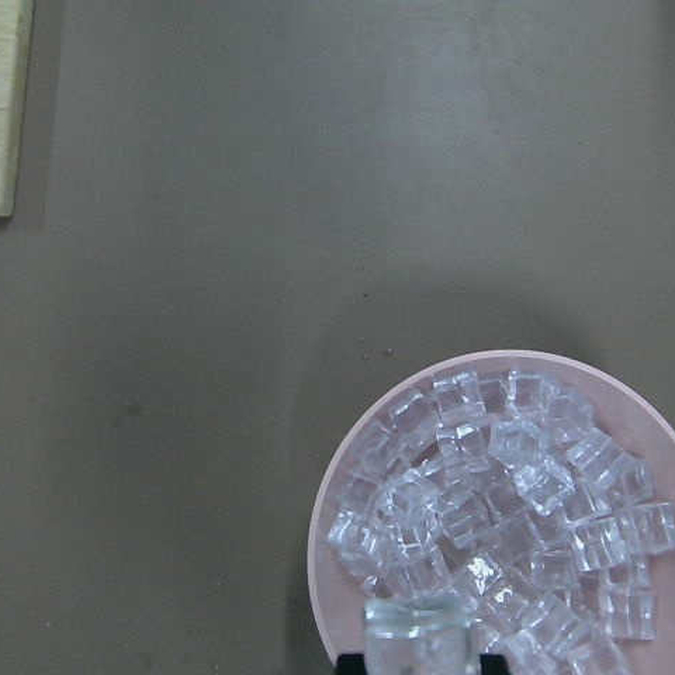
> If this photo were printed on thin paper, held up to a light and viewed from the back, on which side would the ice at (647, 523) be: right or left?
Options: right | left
left
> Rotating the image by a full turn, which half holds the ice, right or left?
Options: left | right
right
